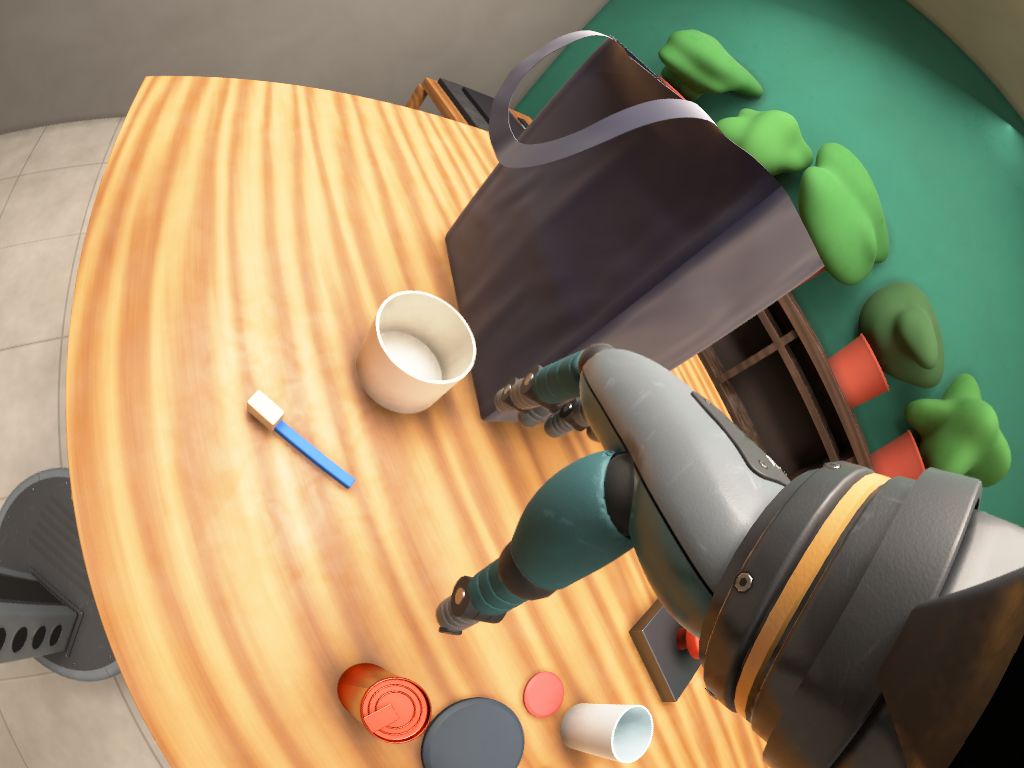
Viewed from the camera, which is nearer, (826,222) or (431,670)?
(431,670)

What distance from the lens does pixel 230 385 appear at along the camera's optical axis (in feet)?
1.052

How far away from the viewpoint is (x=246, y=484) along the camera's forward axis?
0.292 metres

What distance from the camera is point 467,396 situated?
0.493m

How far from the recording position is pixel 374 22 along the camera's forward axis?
1.330 metres

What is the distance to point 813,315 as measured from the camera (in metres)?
1.343

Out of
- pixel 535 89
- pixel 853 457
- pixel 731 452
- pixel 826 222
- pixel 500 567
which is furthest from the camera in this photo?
pixel 535 89

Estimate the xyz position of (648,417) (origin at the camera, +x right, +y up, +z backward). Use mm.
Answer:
(35, -8, -98)

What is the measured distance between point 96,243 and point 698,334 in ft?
2.276

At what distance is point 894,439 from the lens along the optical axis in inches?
44.32

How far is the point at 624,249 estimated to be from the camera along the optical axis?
1.112 feet

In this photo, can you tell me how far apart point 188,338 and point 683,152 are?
49.8 centimetres

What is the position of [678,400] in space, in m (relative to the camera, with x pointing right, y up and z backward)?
(0.044, -0.004, -0.101)

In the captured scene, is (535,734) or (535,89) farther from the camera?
(535,89)

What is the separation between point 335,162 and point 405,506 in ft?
1.809

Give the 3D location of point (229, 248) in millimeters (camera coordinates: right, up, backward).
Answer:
(-334, 160, -376)

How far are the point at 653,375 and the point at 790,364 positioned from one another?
1.468 m

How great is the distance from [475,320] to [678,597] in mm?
470

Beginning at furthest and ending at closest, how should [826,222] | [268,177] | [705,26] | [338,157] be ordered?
[705,26], [826,222], [338,157], [268,177]

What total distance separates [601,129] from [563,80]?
7.910ft

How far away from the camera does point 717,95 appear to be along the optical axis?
4.588ft

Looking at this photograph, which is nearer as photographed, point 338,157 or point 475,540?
point 475,540

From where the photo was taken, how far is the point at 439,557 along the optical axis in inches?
14.59
